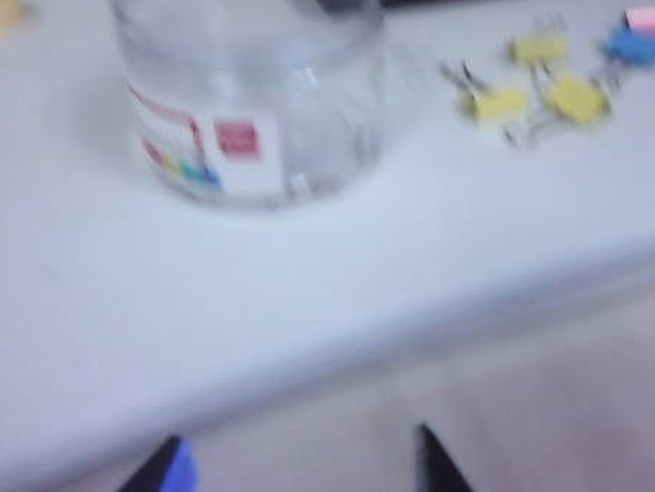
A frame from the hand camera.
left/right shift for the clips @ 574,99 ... Right: 10.0 cm
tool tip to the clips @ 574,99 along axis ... 21.6 cm
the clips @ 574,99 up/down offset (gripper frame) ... Down: 3.1 cm
